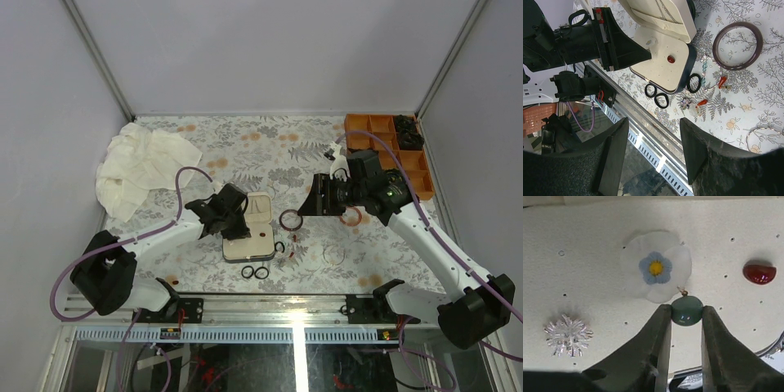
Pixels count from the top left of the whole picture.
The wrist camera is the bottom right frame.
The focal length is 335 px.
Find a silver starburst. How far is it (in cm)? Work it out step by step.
Position in the image: (568, 333)
Endpoints: (545, 330), (586, 343)
Apparent size = sqrt((586 - 545)^2 + (343 - 330)^2) = 43 px
True size: about 1.9 cm
Depth = focal length * true size / apparent size = 335 * 1.9 / 43 = 14.8 cm
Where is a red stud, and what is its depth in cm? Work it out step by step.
Position in the image: (759, 272)
Endpoints: (743, 272), (775, 276)
Apparent size = sqrt((775 - 743)^2 + (276 - 272)^2) = 32 px
True size: about 1.7 cm
Depth = focal length * true size / apparent size = 335 * 1.7 / 32 = 17.8 cm
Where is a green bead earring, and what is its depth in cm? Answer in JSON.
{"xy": [689, 310], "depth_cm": 13.8}
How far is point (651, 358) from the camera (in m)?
0.09
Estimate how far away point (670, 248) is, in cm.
14.5
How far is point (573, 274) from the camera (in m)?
0.14
